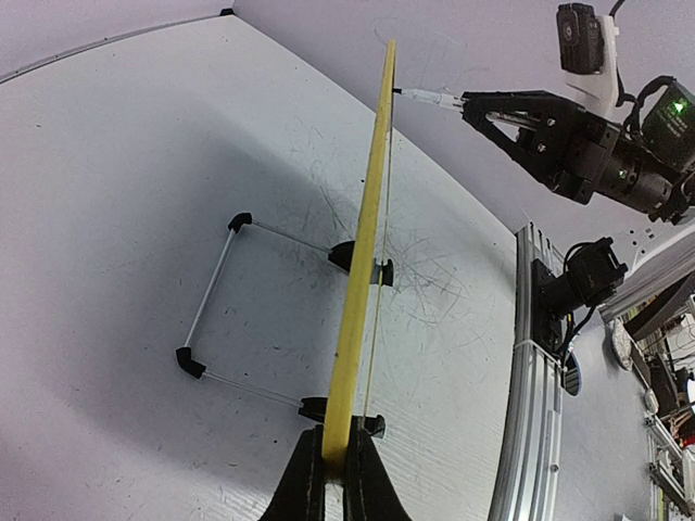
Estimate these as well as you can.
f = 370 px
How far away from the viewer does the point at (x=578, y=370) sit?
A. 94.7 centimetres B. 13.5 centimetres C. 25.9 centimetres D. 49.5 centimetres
D. 49.5 centimetres
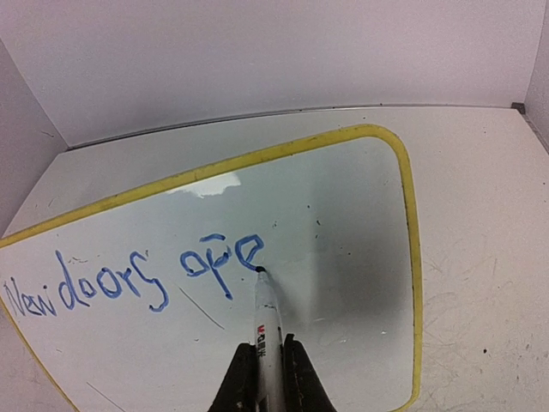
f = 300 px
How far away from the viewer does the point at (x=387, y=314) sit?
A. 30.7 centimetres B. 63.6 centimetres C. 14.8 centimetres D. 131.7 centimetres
C. 14.8 centimetres
